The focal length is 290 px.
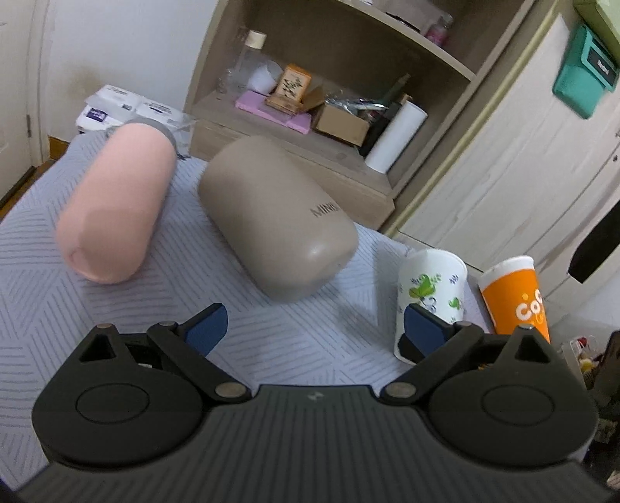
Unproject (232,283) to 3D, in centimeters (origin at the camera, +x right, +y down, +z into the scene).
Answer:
(-5.7, 3.1, 19.6)

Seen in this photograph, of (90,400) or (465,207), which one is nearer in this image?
(90,400)

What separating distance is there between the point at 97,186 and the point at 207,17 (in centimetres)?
80.0

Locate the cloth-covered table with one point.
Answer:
(50,309)

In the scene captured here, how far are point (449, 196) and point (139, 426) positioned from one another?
23.81 inches

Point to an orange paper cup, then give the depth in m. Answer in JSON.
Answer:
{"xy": [515, 298], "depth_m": 0.280}

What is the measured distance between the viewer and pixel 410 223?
1.970 ft

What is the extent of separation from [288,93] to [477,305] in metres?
0.609

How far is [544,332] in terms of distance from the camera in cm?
24.8

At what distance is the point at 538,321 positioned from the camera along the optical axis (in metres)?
0.254

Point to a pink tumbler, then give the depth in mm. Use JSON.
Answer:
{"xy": [116, 209], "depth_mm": 127}

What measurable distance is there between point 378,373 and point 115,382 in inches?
7.50

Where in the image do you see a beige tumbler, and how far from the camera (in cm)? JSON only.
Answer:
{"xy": [279, 220], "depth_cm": 16.7}

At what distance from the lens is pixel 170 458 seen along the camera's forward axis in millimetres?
36

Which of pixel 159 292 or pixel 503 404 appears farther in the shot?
pixel 159 292

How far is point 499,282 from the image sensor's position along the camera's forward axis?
0.992 feet

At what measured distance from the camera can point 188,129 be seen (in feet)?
1.716

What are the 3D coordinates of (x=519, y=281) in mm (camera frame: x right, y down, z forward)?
(251, 51, 285)

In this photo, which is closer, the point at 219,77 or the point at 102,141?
the point at 102,141

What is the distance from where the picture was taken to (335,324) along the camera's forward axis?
21.4 cm

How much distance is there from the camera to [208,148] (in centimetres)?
53.5
